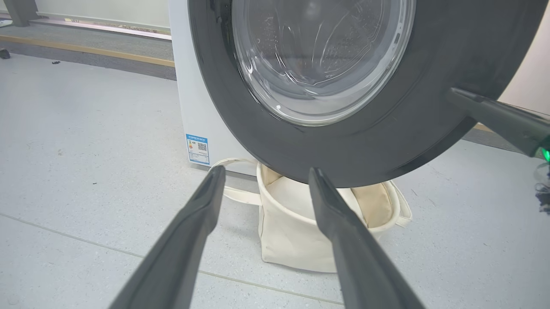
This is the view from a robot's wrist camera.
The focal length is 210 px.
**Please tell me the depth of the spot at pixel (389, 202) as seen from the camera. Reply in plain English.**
The spot at pixel (389, 202) sits about 42.7 centimeters away.

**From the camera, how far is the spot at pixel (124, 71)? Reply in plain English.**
The camera is 132.2 centimeters from the spot at pixel (124, 71).

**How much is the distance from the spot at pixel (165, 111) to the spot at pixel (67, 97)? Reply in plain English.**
Roughly 52.8 centimeters.

